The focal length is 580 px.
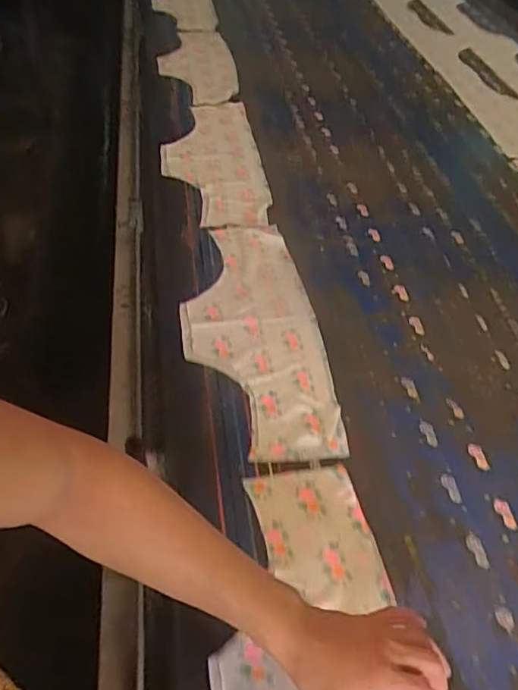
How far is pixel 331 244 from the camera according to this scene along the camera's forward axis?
1021 mm

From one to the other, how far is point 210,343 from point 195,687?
42.3 centimetres

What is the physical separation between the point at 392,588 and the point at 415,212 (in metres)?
0.73

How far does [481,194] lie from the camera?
4.066ft

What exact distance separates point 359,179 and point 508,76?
117.0 centimetres

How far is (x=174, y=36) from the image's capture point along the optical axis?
1.68 m

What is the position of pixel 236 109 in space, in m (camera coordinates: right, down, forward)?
(-0.052, -0.541, 1.325)

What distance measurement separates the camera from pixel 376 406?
76.3cm

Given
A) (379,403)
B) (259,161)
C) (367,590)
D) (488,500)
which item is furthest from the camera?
(259,161)

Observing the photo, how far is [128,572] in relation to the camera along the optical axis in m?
0.48

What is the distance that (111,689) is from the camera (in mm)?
516

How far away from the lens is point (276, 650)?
46.4cm

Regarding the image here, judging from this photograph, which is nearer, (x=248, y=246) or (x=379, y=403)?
(x=379, y=403)

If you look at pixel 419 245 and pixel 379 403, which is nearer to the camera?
pixel 379 403

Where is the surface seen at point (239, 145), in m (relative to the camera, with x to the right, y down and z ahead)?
(-0.040, -0.408, 1.183)

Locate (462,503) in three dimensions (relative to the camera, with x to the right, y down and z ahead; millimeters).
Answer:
(236, 184, 668)

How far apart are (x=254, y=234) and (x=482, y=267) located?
0.41 m

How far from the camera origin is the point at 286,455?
694 mm

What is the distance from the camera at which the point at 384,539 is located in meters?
0.62

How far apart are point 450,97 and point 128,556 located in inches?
57.95

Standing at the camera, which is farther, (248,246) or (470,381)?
(248,246)

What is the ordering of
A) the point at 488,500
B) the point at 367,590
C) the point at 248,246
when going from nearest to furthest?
the point at 367,590 < the point at 488,500 < the point at 248,246

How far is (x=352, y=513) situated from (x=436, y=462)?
0.459 ft
